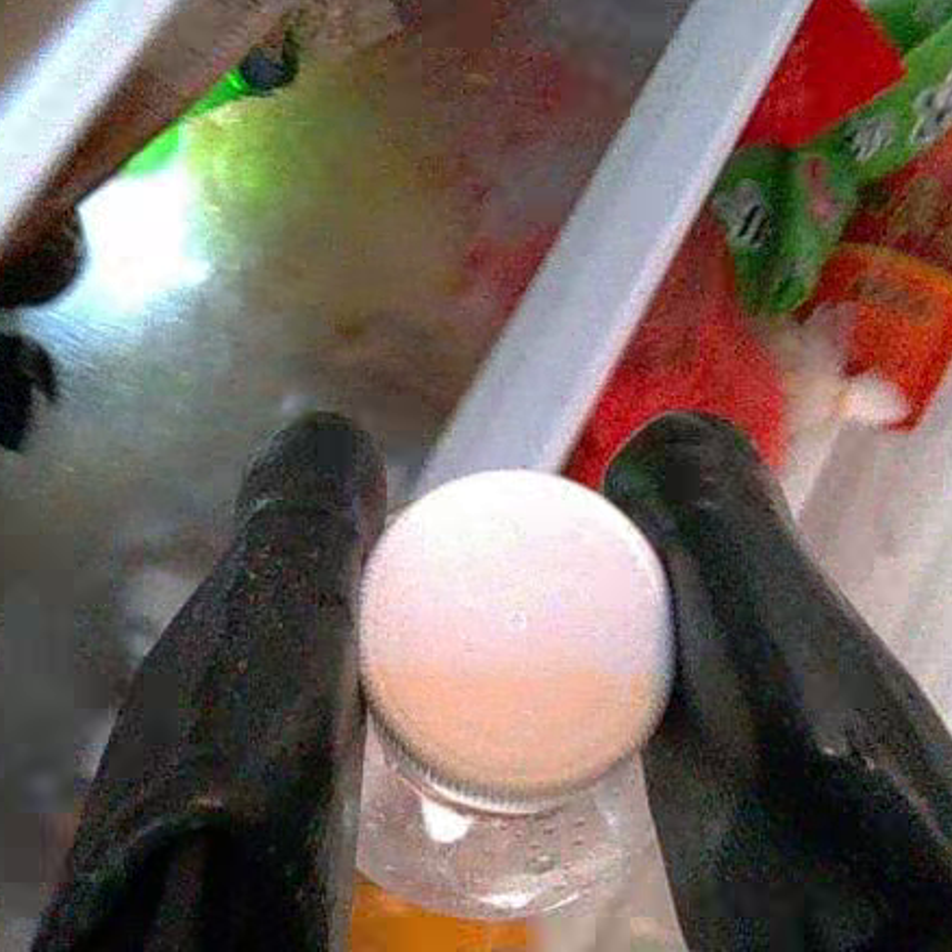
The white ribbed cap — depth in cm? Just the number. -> 7.4
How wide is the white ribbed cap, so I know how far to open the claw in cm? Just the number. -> 2.6
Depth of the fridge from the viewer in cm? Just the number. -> 37.8
